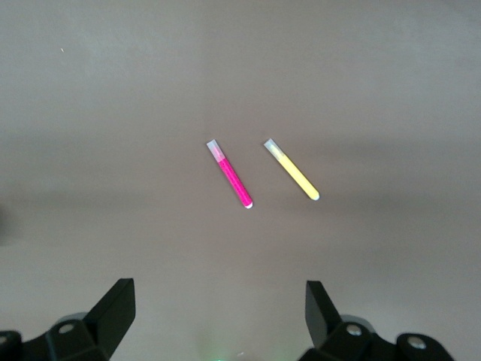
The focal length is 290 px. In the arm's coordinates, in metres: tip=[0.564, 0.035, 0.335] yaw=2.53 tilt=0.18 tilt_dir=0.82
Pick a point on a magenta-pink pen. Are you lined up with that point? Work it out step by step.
Magenta-pink pen: pixel (224, 165)
Going straight down, the gripper lands at: (238, 158)
Gap right in the image ~ -0.023 m
Gap up in the image ~ -0.009 m
Image right, in the arm's axes = (cos(yaw), sin(yaw)) = (cos(2.53), sin(2.53)) = (-0.819, 0.574)
Image up, in the arm's axes = (-sin(yaw), cos(yaw)) = (-0.574, -0.819)
Move = gap right * image right + gap up * image up = -0.023 * (-0.819, 0.574) + (-0.009) * (-0.574, -0.819) = (0.024, -0.006) m
New position = tip + move = (0.564, 0.035) + (0.024, -0.006) = (0.588, 0.029) m
Distance to move = sqrt(0.024**2 + (-0.006)**2) = 0.025 m
Lined up (within 0.02 m)? 0.025 >= 0.02, so no
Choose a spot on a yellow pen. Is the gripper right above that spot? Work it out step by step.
Yellow pen: pixel (269, 144)
Going straight down, the gripper lands at: (238, 158)
Gap right in the image ~ 0.050 m
Gap up in the image ~ 0.024 m
Image right, in the arm's axes = (cos(yaw), sin(yaw)) = (cos(2.53), sin(2.53)) = (-0.819, 0.574)
Image up, in the arm's axes = (-sin(yaw), cos(yaw)) = (-0.574, -0.819)
Move = gap right * image right + gap up * image up = 0.050 * (-0.819, 0.574) + 0.024 * (-0.574, -0.819) = (-0.055, 0.009) m
New position = tip + move = (0.564, 0.035) + (-0.055, 0.009) = (0.509, 0.044) m
Distance to move = sqrt((-0.055)**2 + 0.009**2) = 0.056 m
Lined up (within 0.02 m)? 0.056 >= 0.02, so no
